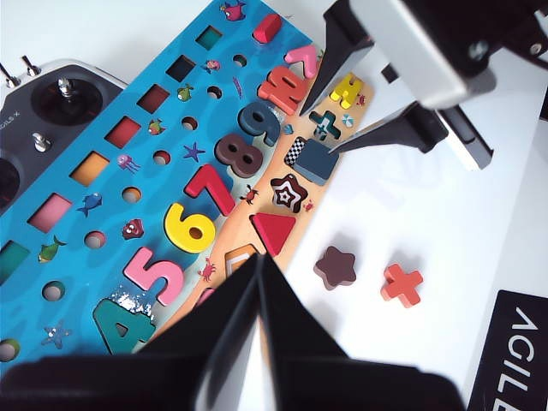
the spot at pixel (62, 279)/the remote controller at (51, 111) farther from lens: the remote controller at (51, 111)
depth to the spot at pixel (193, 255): 28 cm
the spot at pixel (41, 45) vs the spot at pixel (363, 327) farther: the spot at pixel (41, 45)
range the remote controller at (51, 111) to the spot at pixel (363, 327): 29 cm
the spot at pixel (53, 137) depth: 28 cm
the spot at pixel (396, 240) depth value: 37 cm
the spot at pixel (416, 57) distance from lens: 16 cm
